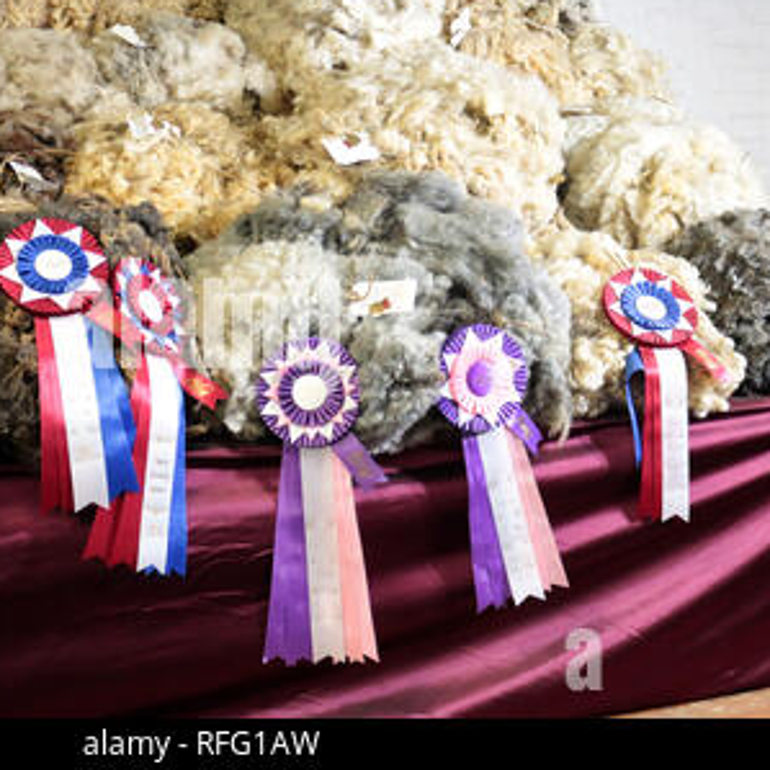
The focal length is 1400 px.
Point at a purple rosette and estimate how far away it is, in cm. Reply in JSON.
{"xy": [498, 467], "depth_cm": 154.6}
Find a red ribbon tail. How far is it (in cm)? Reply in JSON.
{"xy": [52, 426], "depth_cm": 143.6}
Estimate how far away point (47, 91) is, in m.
1.80
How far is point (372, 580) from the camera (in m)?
1.56
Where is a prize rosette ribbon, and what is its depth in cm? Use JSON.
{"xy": [318, 508], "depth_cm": 150.6}
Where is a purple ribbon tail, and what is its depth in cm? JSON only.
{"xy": [289, 570], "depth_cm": 150.9}
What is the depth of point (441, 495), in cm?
156.1
